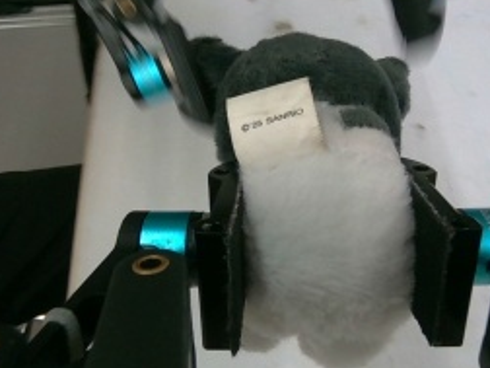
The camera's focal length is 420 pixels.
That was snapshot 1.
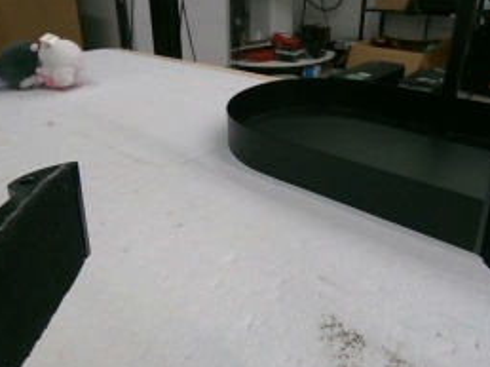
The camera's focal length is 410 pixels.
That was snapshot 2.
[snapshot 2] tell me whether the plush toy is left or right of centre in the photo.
left
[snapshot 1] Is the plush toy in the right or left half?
right
